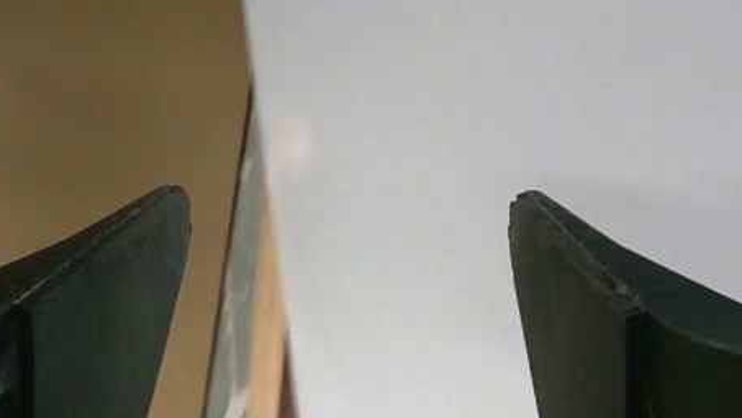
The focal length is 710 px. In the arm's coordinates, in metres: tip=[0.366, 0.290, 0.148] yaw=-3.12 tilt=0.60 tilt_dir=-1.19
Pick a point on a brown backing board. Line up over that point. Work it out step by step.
Brown backing board: at (23, 92)
Where the gripper would land: (446, 58)
Gap right in the image ≈ -0.190 m
Gap up in the image ≈ -0.024 m
Image right, in the arm's axes = (cos(yaw), sin(yaw)) = (cos(-3.12), sin(-3.12)) = (-1.000, -0.022)
Image up, in the arm's axes = (-sin(yaw), cos(yaw)) = (0.022, -1.000)
Move = gap right × image right + gap up × image up = -0.190 × (-1.000, -0.022) + (-0.024) × (0.022, -1.000) = (0.189, 0.028) m
Goal = tip + move = (0.366, 0.290) + (0.189, 0.028) = (0.555, 0.318) m
Distance to move = √(0.189² + 0.028²) = 0.191 m
Lined up before moving (within 0.02 m)? 0.191 ≥ 0.02, so no
